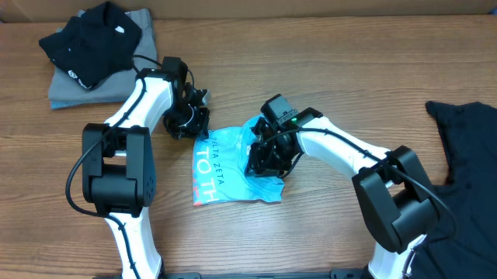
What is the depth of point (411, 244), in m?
0.526
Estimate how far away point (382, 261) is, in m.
0.611
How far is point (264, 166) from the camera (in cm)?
78.3
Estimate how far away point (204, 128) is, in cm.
83.1
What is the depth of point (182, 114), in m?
0.795
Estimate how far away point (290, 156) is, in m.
0.779
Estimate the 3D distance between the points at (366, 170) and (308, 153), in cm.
16.7
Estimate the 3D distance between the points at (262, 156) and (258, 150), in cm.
1.5
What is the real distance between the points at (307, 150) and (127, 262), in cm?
37.6
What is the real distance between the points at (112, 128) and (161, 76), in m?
0.188
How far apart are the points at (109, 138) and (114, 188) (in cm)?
7.8
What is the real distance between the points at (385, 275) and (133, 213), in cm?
45.0
